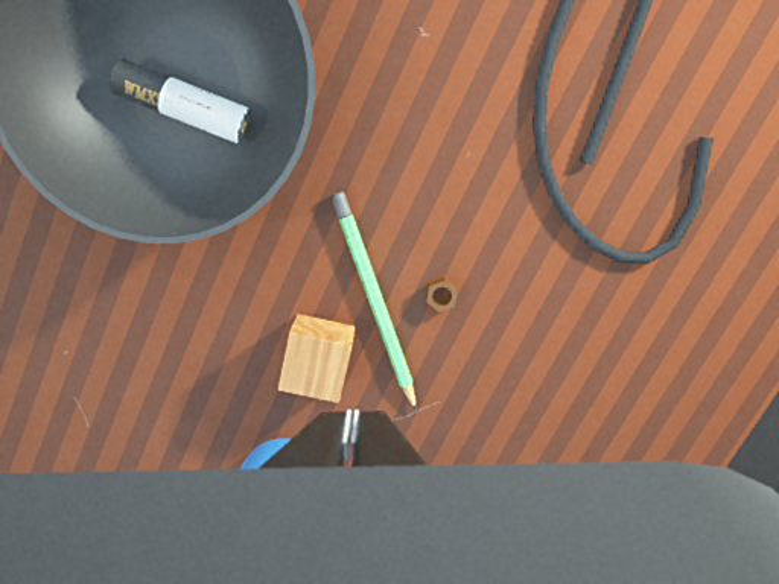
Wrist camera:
Q1. how to center the jaws on the battery? left or right, up or down, how much
In millimetres, please. Reply in plain English.
A1. Pointing the fingers straight at the battery calls for a shift of 94 mm left and 74 mm up.

Q2. Say whether the nut is left of the gripper. Yes or no?
A2. no

Q3. Give the end-effector-frame move to the bowl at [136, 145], all three parts. In millimetres, please. Reply in plain English.
A3. To bring the fingertips to the bowl, the gripper must move 124 mm left, 52 mm up and 201 mm forward.

Q4. What 3D move, in the hand's own frame, puts the fingertips on the point at [682, 133] in millimetres? Reply in plain English.
A4. Relative to the jaws and in their own frame, the point at [682, 133] is 164 mm right, 58 mm up and 211 mm forward.

